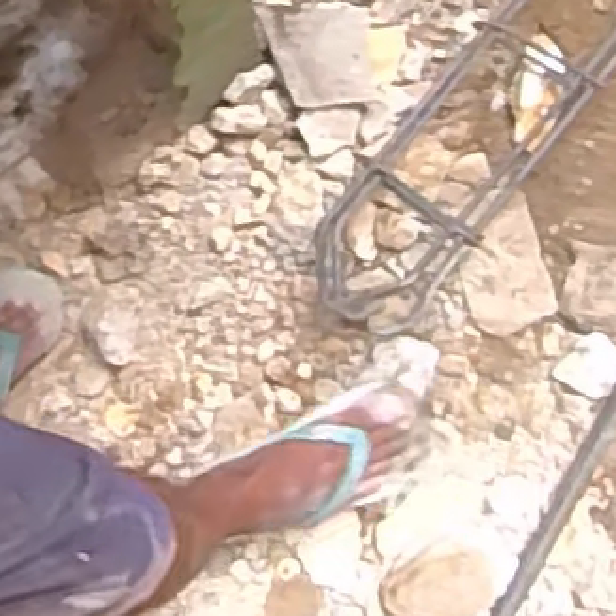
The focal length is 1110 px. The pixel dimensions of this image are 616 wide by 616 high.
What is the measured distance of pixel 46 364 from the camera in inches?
48.29

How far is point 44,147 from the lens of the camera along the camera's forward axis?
1.275m

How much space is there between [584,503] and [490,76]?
471 mm

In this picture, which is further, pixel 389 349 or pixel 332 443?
pixel 389 349

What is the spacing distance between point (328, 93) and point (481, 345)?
315 millimetres

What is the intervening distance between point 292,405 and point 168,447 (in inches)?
5.39

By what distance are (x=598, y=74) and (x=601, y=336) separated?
28.1 centimetres

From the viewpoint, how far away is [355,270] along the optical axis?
117.7 cm

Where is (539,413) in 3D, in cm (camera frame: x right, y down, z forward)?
(23.7, 10.7, 115.2)

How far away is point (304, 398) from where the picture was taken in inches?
47.26

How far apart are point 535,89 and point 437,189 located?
172 mm

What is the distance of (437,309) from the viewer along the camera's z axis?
1173 millimetres

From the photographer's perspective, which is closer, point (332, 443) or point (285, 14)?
point (332, 443)

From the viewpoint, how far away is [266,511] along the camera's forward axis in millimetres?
1044

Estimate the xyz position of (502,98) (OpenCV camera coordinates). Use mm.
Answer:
(218, -234, 1228)

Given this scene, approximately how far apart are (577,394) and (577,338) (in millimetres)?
57

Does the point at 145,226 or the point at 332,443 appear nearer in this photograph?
the point at 332,443

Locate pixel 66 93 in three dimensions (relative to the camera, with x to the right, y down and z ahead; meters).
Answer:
(-0.281, -0.250, 1.285)

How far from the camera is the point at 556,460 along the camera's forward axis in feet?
3.760

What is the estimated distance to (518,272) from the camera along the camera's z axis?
3.833ft

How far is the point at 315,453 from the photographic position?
105.9cm
